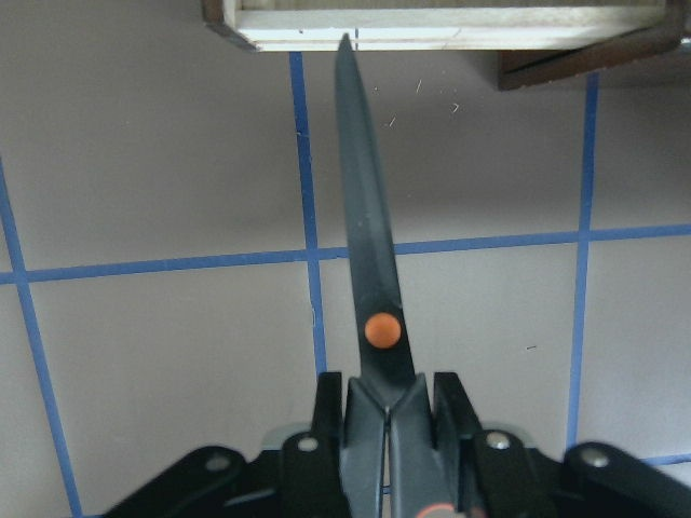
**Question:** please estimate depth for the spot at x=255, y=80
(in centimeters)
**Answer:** Depth: 39 centimeters.

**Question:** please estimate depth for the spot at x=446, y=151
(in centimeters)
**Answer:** Depth: 41 centimeters.

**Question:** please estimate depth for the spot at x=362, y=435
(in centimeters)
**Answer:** Depth: 14 centimeters.

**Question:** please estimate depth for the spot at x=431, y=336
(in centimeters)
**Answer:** Depth: 44 centimeters.

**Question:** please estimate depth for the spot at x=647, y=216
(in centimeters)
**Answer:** Depth: 44 centimeters.

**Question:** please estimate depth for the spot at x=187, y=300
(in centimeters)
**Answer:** Depth: 41 centimeters.

